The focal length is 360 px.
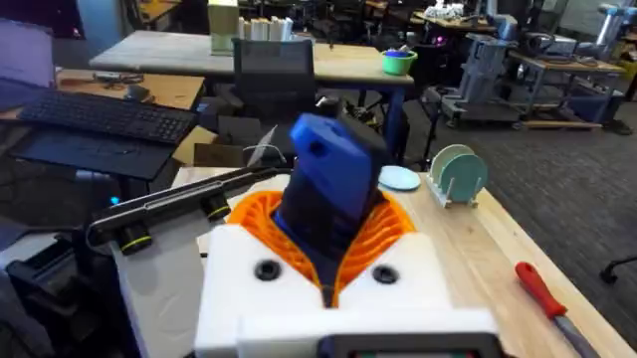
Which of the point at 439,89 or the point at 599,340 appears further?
the point at 439,89

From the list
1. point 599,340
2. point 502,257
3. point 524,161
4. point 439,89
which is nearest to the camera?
point 599,340

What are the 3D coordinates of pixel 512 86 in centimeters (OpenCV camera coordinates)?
(203.5, -94.4, 391.4)

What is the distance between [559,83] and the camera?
12.989ft

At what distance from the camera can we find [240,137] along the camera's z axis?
1.368m

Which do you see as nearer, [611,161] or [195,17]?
[611,161]

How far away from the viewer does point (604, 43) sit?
378.5cm

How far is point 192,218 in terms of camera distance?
285mm

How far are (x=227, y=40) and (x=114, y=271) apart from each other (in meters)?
2.198

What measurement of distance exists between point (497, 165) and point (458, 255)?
8.192ft

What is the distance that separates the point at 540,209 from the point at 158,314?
2.658 meters

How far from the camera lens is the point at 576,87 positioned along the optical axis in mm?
4009

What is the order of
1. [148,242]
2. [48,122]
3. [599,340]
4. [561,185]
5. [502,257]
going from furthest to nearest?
[561,185], [48,122], [502,257], [599,340], [148,242]

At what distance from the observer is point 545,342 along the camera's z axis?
0.546 metres

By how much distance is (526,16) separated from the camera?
3706mm

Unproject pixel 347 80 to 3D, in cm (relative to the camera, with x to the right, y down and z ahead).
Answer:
(13.7, -51.4, 199.9)

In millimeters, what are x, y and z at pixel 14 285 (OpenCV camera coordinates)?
(-265, 97, 313)

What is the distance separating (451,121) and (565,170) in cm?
104.8

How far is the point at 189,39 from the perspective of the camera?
2457 millimetres

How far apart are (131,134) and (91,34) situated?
1854mm

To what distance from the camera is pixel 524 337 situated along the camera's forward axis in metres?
0.551

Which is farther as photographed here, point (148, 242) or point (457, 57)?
point (457, 57)

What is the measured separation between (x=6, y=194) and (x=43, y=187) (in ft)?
0.550
